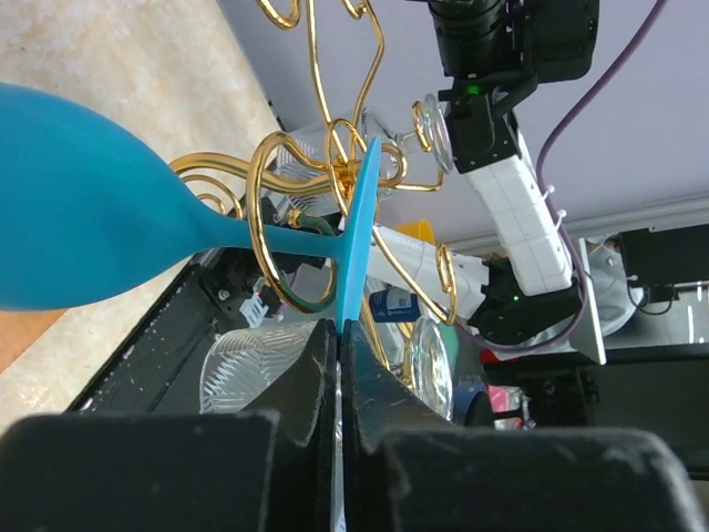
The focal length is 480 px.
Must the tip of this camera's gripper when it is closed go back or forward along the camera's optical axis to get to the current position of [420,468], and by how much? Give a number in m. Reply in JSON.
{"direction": "back", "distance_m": 0.118}

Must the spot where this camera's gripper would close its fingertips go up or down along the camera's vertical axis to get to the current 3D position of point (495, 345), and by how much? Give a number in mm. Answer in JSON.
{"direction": "down", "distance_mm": 78}

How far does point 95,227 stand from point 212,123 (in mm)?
530

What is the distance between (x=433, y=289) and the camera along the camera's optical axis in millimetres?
577

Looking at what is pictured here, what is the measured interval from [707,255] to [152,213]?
98.8 centimetres

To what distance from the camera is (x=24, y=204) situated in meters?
0.143

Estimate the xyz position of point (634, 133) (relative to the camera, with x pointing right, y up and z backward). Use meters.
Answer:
(0.415, 0.197, -0.718)

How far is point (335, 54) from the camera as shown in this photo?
77.5cm

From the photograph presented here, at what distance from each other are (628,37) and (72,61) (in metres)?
0.679

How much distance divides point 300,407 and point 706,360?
16.825 ft

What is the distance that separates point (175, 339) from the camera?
1.710 feet

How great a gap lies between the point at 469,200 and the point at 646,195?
27.6 centimetres

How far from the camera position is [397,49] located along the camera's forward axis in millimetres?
749

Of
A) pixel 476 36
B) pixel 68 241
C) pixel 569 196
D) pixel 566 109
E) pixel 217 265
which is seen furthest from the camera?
pixel 569 196

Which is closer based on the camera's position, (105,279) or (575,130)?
(105,279)

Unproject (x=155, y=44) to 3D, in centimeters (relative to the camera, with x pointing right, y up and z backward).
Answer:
(-24.0, 26.6, -56.5)

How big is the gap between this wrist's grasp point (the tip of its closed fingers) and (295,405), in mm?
69

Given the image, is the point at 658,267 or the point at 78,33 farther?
the point at 658,267

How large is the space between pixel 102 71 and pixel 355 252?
47.7 centimetres

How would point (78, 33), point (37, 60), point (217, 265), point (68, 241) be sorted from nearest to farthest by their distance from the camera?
point (68, 241) < point (37, 60) < point (78, 33) < point (217, 265)

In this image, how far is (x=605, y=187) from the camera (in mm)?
782

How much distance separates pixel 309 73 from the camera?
805 millimetres

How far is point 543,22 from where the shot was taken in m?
0.367

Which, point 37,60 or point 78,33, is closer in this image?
point 37,60

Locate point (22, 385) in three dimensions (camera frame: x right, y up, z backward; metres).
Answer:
(-0.271, -0.097, -0.377)

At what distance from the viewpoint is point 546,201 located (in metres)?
0.489

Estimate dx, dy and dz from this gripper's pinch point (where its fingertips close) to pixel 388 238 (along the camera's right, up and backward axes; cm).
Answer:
(4.5, 5.2, -43.3)
